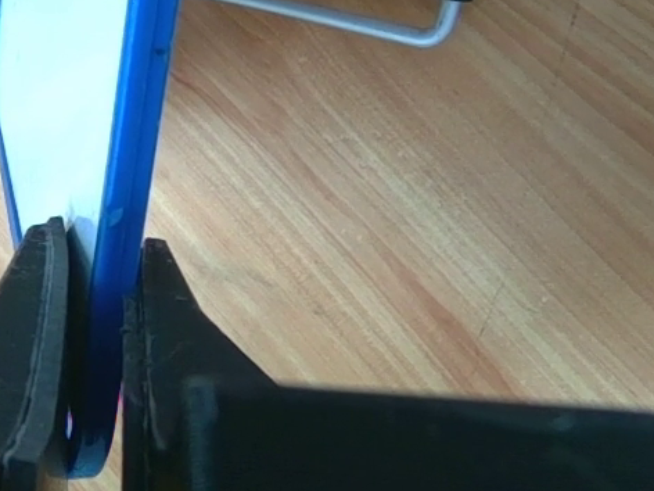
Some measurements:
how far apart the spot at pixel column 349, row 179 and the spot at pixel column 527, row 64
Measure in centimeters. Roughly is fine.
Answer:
~6 centimeters
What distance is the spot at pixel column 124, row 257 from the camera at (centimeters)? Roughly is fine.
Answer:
~11 centimeters
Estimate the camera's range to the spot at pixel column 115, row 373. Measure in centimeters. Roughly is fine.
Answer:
~11 centimeters
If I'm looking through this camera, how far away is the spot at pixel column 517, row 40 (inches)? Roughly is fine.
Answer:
~10 inches
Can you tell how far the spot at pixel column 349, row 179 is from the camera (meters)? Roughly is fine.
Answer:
~0.27 meters
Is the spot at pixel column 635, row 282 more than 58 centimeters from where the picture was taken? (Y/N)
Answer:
N
